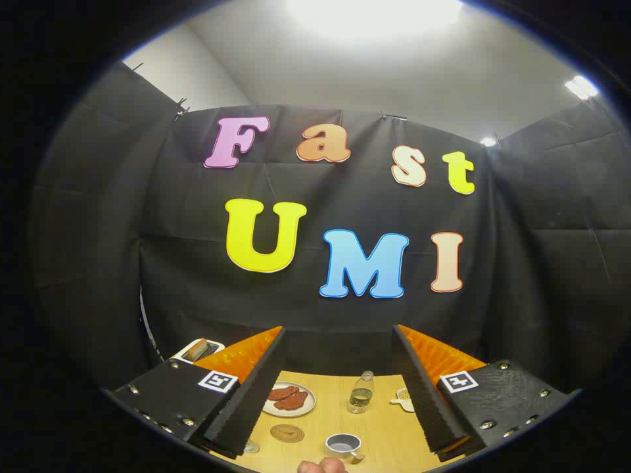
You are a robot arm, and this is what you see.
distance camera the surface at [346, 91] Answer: 177.1 cm
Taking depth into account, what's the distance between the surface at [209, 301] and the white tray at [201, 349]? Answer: 27.8 cm
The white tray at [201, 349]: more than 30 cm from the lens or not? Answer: Yes
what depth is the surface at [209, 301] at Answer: 77.3 cm
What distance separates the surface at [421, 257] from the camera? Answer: 80.0 cm
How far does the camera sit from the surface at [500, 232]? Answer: 76.0 cm
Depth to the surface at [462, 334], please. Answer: 74.1 cm
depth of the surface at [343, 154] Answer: 86.9 cm
